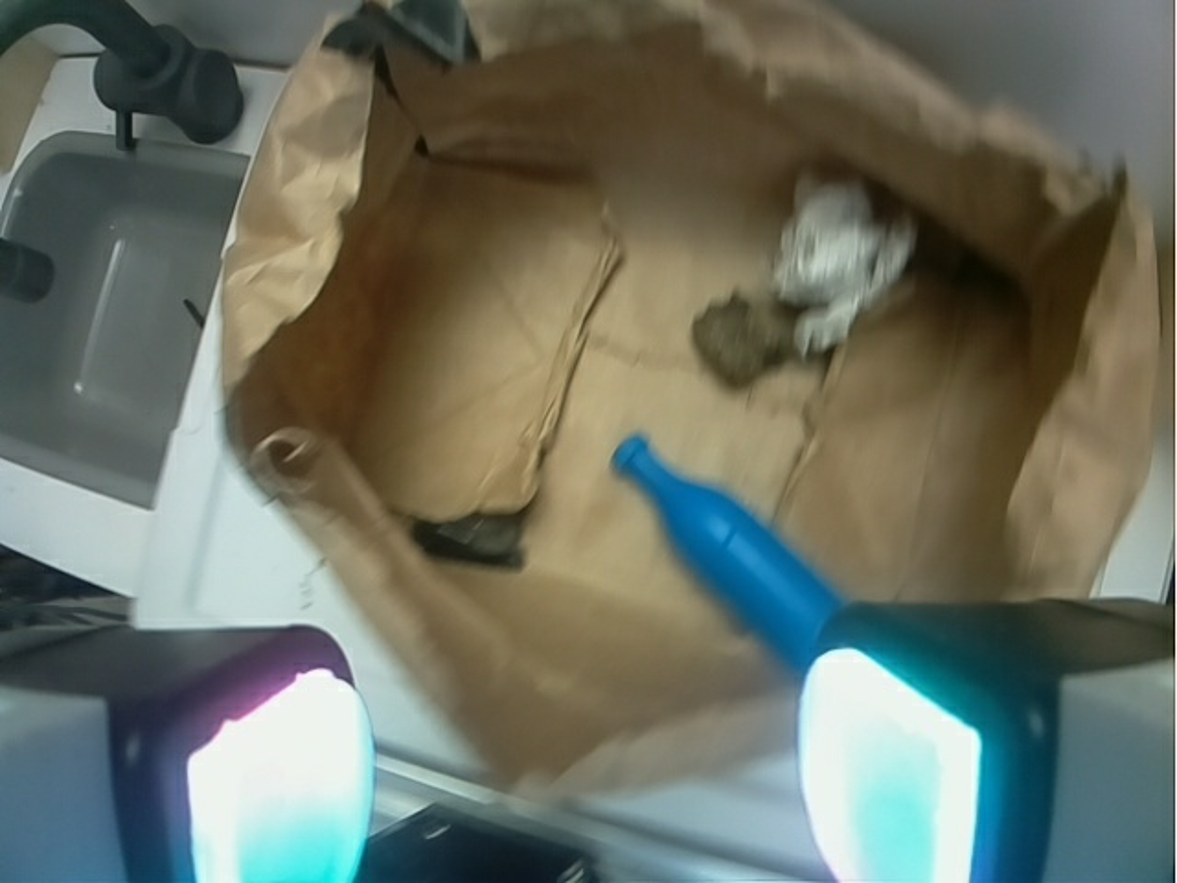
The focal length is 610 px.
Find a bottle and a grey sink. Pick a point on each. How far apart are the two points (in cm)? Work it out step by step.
Bottle: at (732, 547), depth ≈ 22.4 cm
Grey sink: at (111, 304), depth ≈ 35.2 cm
Gap across the image ≈ 36.0 cm
Depth gap = 35.2 − 22.4 = 12.8 cm
Total distance = √(gap across the image² + depth gap²) = √(36.0² + 12.8²) = 38.2 cm
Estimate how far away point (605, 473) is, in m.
0.26
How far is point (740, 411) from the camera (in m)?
0.26
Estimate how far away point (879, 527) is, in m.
0.25
